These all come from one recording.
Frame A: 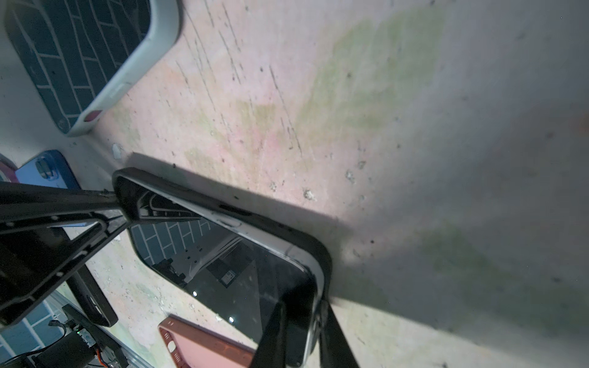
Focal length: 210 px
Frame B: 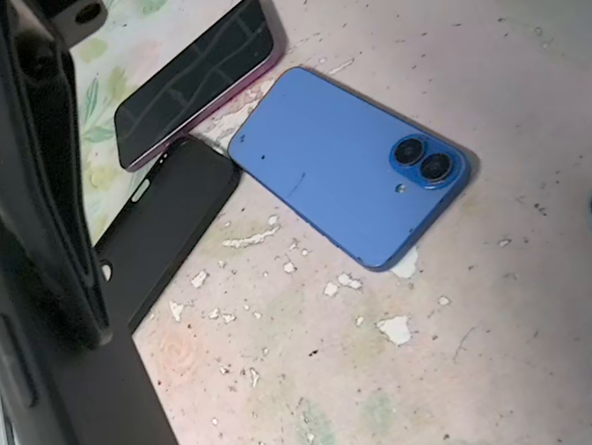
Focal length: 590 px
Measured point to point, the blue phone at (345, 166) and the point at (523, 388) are 142 millimeters apart.
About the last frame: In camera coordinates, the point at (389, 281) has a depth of 332 millimeters.
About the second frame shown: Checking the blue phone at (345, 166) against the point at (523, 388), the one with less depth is the point at (523, 388).
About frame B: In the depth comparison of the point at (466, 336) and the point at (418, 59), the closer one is the point at (466, 336).
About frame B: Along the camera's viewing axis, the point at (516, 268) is 308 millimeters out.
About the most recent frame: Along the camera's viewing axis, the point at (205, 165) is 420 millimeters out.
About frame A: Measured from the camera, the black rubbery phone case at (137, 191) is 126 millimeters away.
